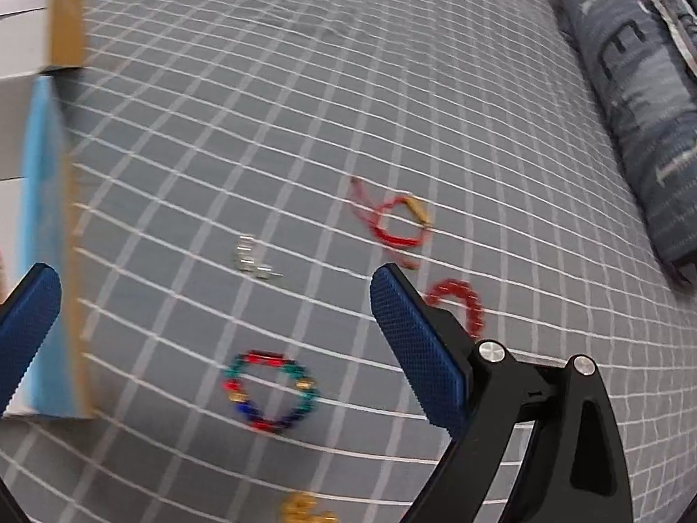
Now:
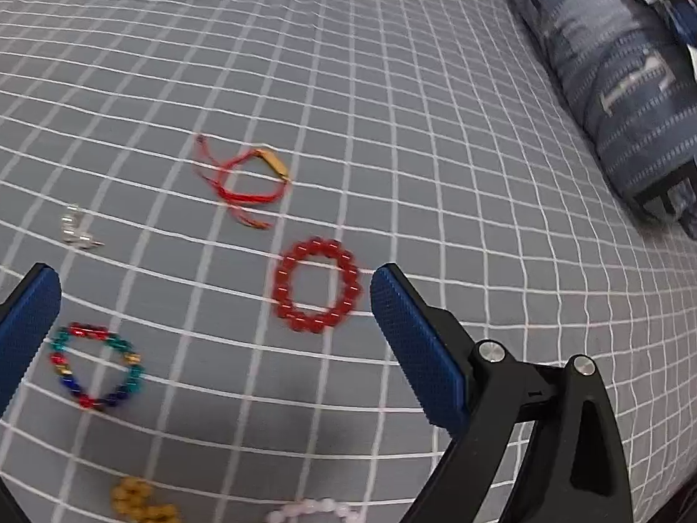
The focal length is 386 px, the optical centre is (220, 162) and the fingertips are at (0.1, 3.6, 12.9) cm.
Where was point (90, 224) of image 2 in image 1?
[264, 254]
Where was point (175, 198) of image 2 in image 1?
[339, 236]
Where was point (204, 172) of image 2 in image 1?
[360, 213]
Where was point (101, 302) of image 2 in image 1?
[278, 330]
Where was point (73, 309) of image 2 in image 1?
[250, 337]
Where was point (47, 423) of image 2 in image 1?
[220, 447]
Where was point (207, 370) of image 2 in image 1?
[372, 393]
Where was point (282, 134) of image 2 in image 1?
[418, 183]
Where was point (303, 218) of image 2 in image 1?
[440, 262]
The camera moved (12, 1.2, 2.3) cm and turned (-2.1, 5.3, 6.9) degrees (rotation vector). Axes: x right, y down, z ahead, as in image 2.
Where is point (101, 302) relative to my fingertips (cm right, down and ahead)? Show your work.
In image 1: (278, 330)
Lens distortion: too large to triangulate
Estimated depth ≈ 25.6 cm
Right of the camera ≈ -8.6 cm
Down from the camera ≈ 10.1 cm
From the fingertips = (right, down, depth) - fingertips = (-8.6, 10.1, 25.6) - (0.1, 3.6, 12.9) = (-8.7, 6.5, 12.7) cm
Between the fingers? no
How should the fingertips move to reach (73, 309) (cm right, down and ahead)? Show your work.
In image 1: (250, 337)
Lens distortion: too large to triangulate
Estimated depth ≈ 25.0 cm
Right of the camera ≈ -10.7 cm
Down from the camera ≈ 10.7 cm
From the fingertips = (right, down, depth) - fingertips = (-10.7, 10.7, 25.0) - (0.1, 3.6, 12.9) = (-10.8, 7.1, 12.1) cm
Between the fingers? no
